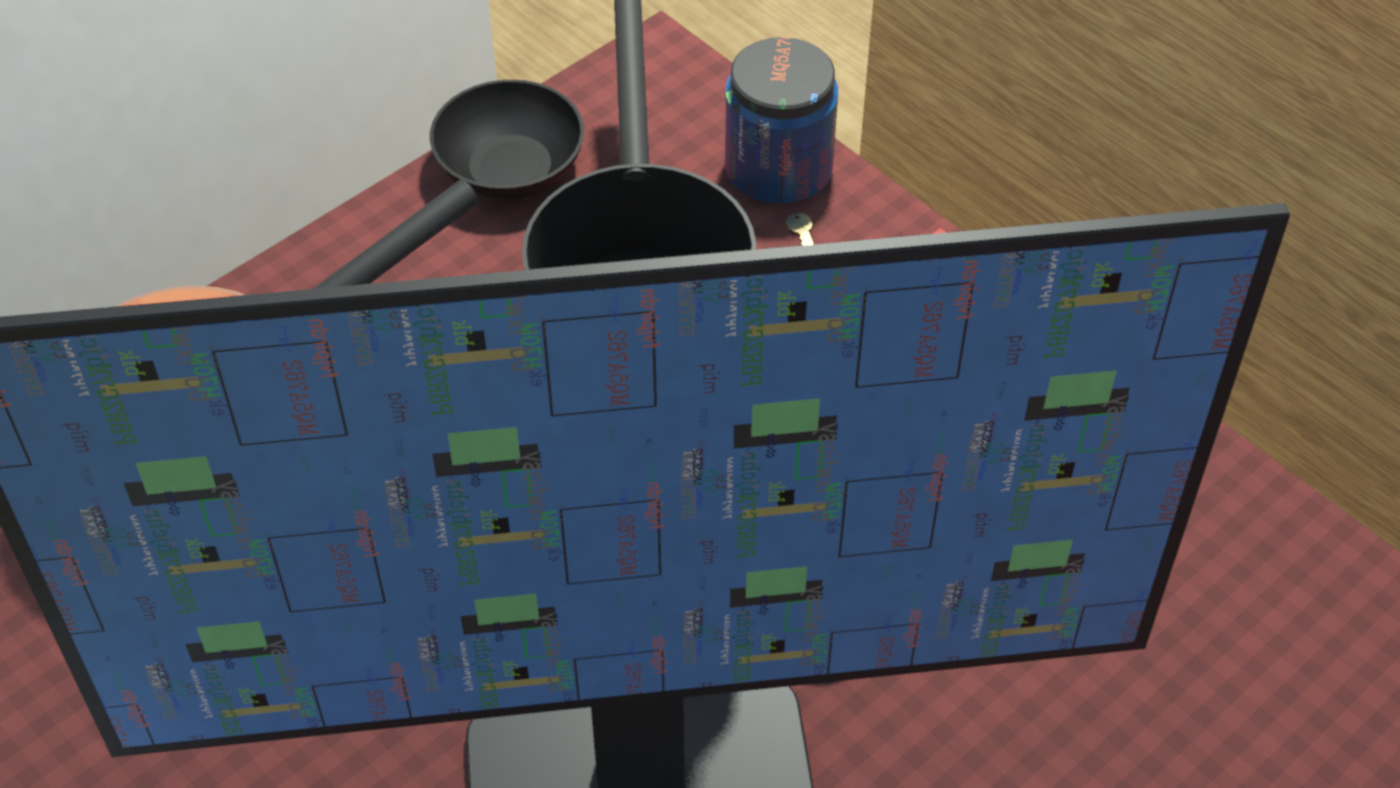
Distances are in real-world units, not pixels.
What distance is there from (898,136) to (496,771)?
1031 mm

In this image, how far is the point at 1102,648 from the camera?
1.19m

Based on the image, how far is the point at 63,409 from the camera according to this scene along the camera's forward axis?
35.62 inches

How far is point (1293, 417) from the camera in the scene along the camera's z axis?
1.88 m

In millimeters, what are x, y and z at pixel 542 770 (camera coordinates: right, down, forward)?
(-101, 242, 1293)

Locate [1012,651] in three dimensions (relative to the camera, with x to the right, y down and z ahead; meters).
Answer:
(0.183, 0.151, 1.177)

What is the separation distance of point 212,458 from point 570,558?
0.20 m

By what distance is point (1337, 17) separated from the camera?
5.180ft

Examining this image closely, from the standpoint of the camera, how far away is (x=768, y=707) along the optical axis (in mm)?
1322

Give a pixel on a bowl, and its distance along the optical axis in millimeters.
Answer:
(507, 137), 1660 millimeters

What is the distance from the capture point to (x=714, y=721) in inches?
51.80

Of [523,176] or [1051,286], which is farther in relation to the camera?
[523,176]

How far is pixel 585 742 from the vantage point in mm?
1306

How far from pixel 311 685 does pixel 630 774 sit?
0.783 ft

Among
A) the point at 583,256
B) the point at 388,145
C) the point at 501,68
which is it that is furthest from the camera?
the point at 501,68

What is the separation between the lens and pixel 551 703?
116.2 cm

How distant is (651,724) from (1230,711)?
1.308ft

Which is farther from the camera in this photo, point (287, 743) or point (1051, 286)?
point (287, 743)
